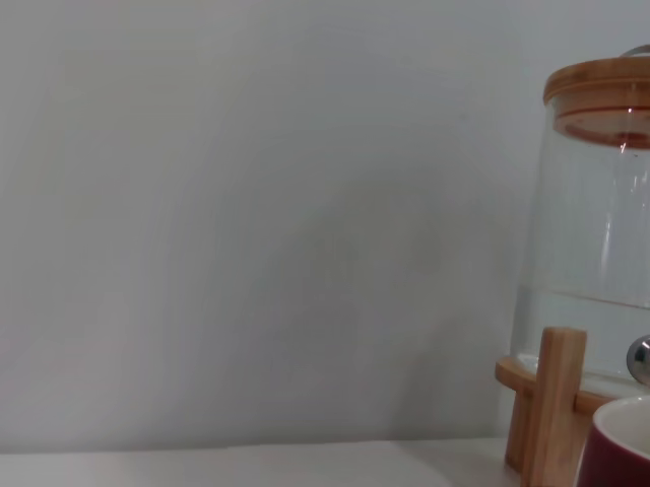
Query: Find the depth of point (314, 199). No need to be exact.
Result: Somewhere near 52 centimetres.
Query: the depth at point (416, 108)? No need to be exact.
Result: That's 55 centimetres.
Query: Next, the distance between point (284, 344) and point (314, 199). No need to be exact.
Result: The distance is about 12 centimetres.
